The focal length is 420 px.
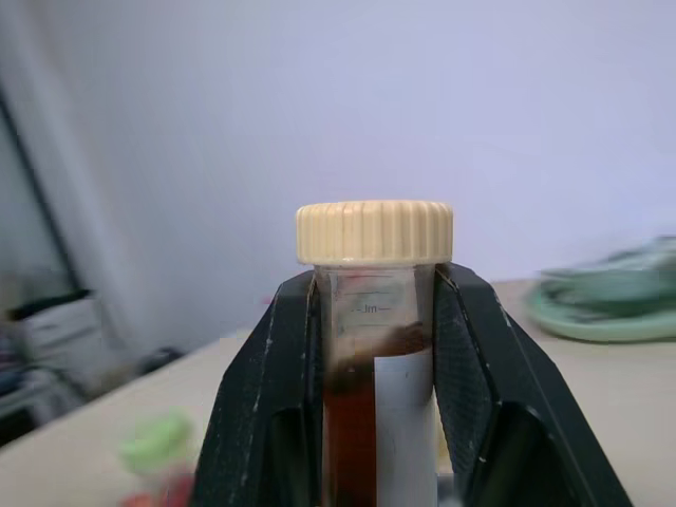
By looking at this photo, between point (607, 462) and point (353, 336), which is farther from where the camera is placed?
point (353, 336)

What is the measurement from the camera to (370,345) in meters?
0.082

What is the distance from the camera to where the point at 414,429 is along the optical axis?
0.086 metres

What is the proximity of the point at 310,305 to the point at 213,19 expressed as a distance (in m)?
0.930

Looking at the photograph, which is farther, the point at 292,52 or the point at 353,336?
the point at 292,52

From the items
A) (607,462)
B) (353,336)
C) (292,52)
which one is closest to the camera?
(607,462)

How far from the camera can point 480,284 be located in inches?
3.22

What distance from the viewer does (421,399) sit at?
0.284 ft

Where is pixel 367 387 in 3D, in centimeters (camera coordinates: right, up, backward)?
(0.7, -2.7, -8.4)

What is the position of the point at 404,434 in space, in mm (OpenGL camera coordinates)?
(15, -38, -85)

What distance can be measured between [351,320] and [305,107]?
0.771m

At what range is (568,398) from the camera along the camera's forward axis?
60mm

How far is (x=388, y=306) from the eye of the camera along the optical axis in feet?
0.267

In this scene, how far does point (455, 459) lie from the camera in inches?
2.88

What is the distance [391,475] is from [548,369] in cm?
4.1

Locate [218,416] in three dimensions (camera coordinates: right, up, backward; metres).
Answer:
(-0.016, -0.024, -0.060)

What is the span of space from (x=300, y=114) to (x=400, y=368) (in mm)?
781

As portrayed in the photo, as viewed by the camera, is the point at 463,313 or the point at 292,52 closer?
the point at 463,313

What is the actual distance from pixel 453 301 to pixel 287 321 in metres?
0.031

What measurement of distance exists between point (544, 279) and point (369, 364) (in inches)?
18.35

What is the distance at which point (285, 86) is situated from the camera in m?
0.805

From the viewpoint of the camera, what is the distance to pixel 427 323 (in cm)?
8.6

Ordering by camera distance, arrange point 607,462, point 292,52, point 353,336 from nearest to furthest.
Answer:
1. point 607,462
2. point 353,336
3. point 292,52
